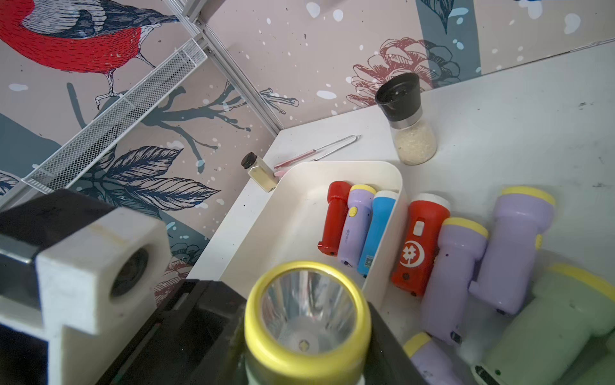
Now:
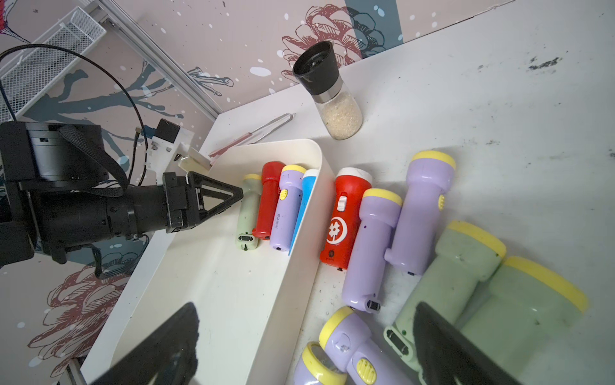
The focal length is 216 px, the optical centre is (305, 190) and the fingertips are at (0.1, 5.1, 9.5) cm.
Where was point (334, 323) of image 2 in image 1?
[413, 347]
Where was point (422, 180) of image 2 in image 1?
[516, 216]
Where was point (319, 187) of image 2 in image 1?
[397, 210]
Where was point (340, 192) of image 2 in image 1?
[416, 217]
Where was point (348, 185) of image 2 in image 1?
[426, 211]
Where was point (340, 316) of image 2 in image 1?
[419, 342]
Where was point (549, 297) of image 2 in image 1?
out of view
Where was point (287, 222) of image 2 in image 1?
[355, 238]
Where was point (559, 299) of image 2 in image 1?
out of view
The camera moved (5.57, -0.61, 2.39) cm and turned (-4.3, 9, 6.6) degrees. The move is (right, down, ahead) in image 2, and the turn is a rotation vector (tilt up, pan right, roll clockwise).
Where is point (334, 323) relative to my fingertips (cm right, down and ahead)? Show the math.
In image 1: (413, 347)
Lens distortion: small
Without the rotation = (413, 347) rotated by (4.3, -9, -6.6) degrees = (384, 304)
Parallax in x = 384 − 334 = 50 px
Pixels from centre = 384 − 305 = 79 px
Depth = (focal length × move right − pixels from centre × move ahead) / parallax = (216 × 5.57 − 79 × 2.39) / 50 = (1203.12 − 188.81) / 50 = 1014.31 / 50 = 20.3 cm
Right of the camera ≈ 2.7 cm
Down from the camera ≈ 11.7 cm
Offset = (right, down, depth) − fingertips = (2.7, 11.7, 20.3) − (0.1, 5.1, 9.5) = (2.6, 6.6, 10.8) cm
Would the fingertips close on that exact spot? no
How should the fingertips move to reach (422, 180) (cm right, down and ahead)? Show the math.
In image 1: (516, 216)
Lens distortion: small
Without the rotation = (516, 216) rotated by (4.3, -9, -6.6) degrees = (458, 178)
Parallax in x = 458 − 422 = 36 px
Pixels from centre = 458 − 305 = 153 px
Depth = (focal length × move right − pixels from centre × move ahead) / parallax = (216 × 5.57 − 153 × 2.39) / 36 = (1203.12 − 365.67) / 36 = 837.45 / 36 = 23.3 cm
Right of the camera ≈ 12.6 cm
Down from the camera ≈ -0.9 cm
Offset = (right, down, depth) − fingertips = (12.6, -0.9, 23.3) − (0.1, 5.1, 9.5) = (12.5, -6.0, 13.8) cm
Would the fingertips close on that exact spot? no
